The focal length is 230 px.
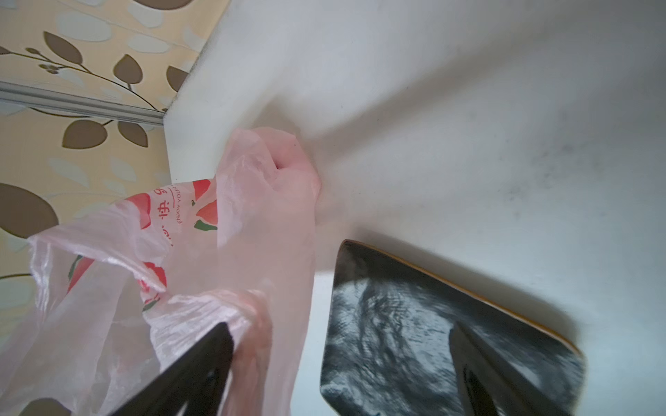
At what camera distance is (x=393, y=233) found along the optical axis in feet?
0.793

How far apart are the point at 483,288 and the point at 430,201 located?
7.9cm

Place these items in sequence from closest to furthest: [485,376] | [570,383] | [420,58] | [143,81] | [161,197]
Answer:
[485,376] → [570,383] → [420,58] → [161,197] → [143,81]

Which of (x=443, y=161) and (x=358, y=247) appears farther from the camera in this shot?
(x=358, y=247)

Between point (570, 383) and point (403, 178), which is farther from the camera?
point (403, 178)

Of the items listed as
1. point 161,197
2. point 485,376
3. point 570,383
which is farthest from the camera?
point 161,197

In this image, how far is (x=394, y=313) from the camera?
8.96 inches

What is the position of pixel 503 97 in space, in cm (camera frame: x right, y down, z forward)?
(12.4, -7.4, 17.7)

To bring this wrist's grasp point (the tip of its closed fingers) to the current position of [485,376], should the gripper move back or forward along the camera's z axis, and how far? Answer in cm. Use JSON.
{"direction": "back", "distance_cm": 2.3}

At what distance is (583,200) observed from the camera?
0.503 feet

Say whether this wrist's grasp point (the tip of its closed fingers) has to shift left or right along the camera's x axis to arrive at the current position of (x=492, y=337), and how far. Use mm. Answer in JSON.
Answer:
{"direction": "right", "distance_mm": 115}

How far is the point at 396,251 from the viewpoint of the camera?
0.241 metres

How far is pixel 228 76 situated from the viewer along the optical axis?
44.5cm

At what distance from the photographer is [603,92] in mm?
145

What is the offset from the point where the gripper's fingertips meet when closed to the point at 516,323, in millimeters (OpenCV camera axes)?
(124, 30, 69)

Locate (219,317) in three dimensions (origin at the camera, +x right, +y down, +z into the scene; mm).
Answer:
(-64, 57, 123)

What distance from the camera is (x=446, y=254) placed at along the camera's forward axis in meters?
0.209

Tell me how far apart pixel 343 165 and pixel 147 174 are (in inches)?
29.25

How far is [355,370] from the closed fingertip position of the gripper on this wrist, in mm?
214

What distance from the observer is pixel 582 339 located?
15.7cm

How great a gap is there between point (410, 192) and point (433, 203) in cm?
2.4

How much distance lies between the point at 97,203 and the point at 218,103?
0.466 metres

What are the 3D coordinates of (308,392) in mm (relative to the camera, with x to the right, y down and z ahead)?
(-48, 266, 347)

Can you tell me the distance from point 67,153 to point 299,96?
0.704m

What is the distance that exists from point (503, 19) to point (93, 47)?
740 millimetres

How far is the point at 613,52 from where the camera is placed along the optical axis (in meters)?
0.141

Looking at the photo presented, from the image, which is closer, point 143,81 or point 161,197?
point 161,197
